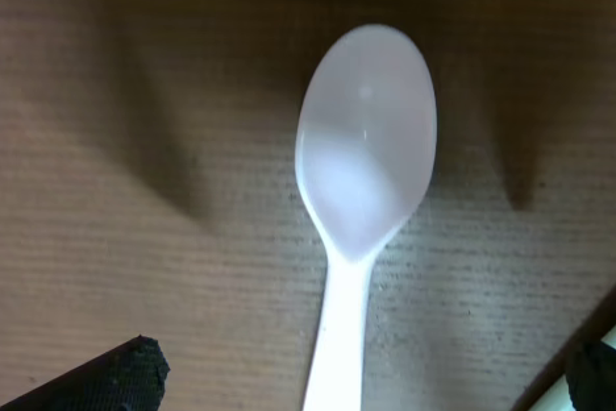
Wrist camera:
**Question:** How far must I push the gripper forward so the fingertips line up with the spoon seen at (367, 116)? In centimeters, please. Tell me briefly.
**Answer:** 2.8 centimetres in the pointing direction.

**Question:** Please give the horizontal and the vertical move that line up the jaws with the spoon seen at (367, 116). In centimeters, please. Answer in a sentence.
**Answer:** Move 0.2 centimetres to the right and 4.8 centimetres up.

